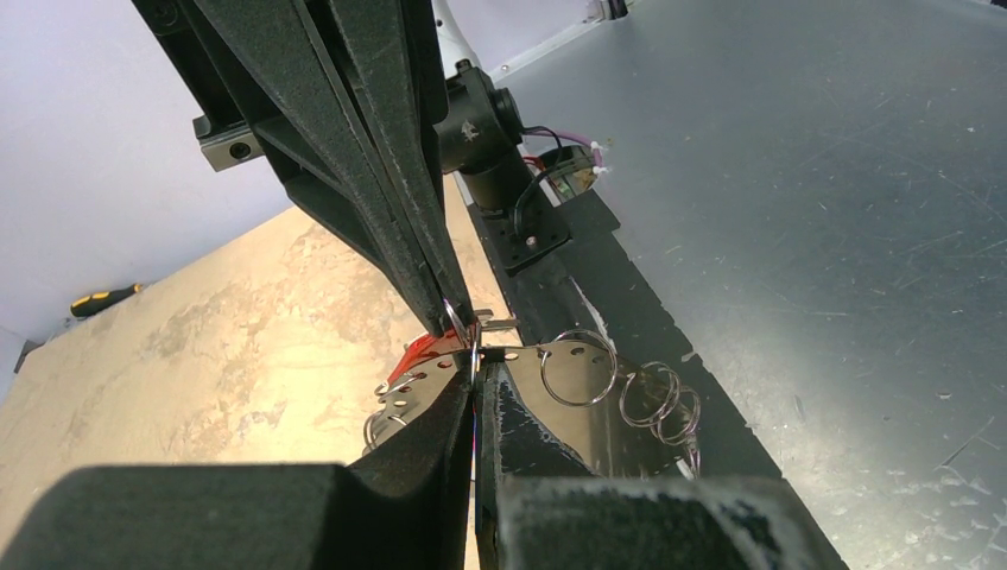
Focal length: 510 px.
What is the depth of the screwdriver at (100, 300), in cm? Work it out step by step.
Actual size ≈ 10.8 cm
Edges: (71, 313), (140, 285)
Size in pixels = √((140 - 71)² + (313 - 285)²) = 74 px
Distance from the camera = focal length × actual size / size in pixels = 510 × 10.8 / 74 = 74.4 cm
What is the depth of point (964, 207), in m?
0.349
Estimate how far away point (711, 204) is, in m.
0.434
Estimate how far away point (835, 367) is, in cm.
31.8
